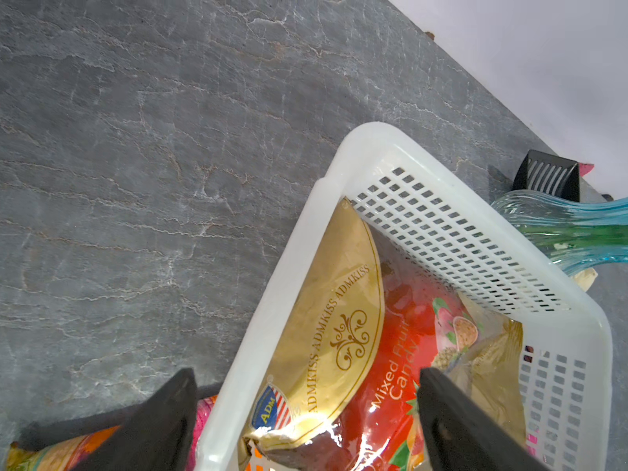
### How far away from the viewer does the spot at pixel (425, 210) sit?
235 millimetres

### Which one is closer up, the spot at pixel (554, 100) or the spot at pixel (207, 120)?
the spot at pixel (207, 120)

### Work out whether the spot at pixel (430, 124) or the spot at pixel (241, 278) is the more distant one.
the spot at pixel (430, 124)

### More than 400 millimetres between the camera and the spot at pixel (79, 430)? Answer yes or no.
no

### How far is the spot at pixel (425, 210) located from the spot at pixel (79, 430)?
305 millimetres

